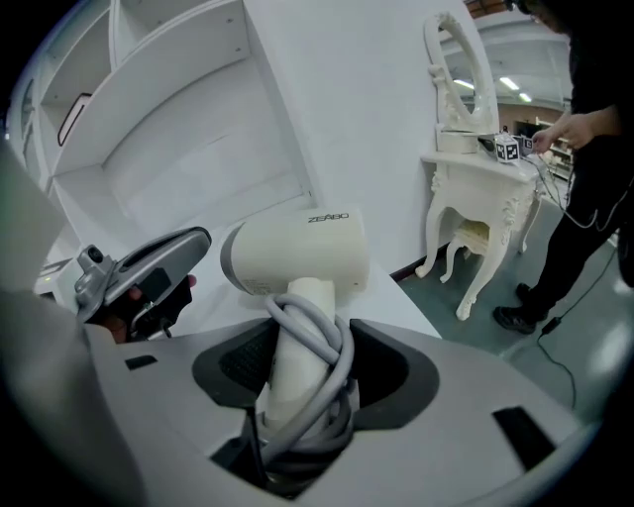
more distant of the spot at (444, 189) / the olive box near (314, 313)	can't see any olive box
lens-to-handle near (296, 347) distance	0.071 m
